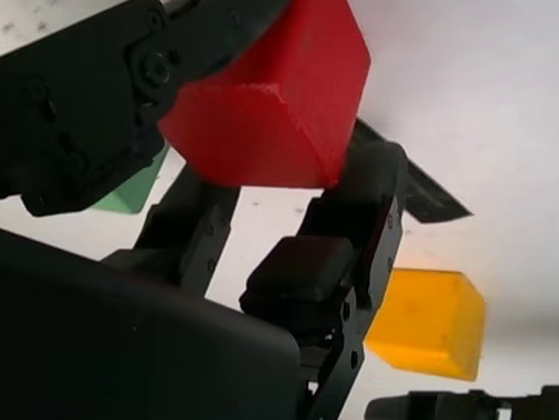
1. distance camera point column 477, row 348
In camera coordinates, point column 477, row 348 has a depth of 0.333 m.
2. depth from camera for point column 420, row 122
The camera is separated from point column 420, row 122 by 0.216 m.
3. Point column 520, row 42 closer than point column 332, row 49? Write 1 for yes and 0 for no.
0
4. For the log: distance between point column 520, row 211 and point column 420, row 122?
The actual distance between point column 520, row 211 and point column 420, row 122 is close to 0.068 m.
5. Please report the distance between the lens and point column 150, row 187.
The distance between the camera and point column 150, row 187 comes out to 0.254 m.
